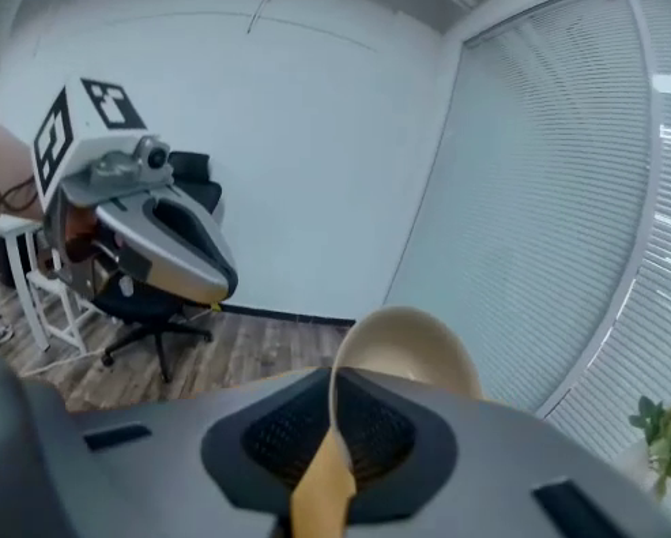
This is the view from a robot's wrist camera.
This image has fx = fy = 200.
<question>Is it the case that the spot at pixel [155, 210] is closer to the camera than the spot at pixel [312, 357]? Return a boolean.</question>
<answer>true</answer>
<question>Quick one: depth of the spot at pixel [169, 106]? Measure in millimeters.</question>
<answer>about 881 mm</answer>
<question>How far off is the spot at pixel [471, 267] from whoever took this picture? Measure in millimeters.</question>
<answer>about 803 mm</answer>
<question>Now determine: the spot at pixel [485, 347] or the spot at pixel [451, 210], which is farther from the camera?</question>
<answer>the spot at pixel [451, 210]</answer>
<question>how far away is the spot at pixel [283, 96] from the camera in this shot
Measure in millimeters.</question>
<answer>about 991 mm</answer>
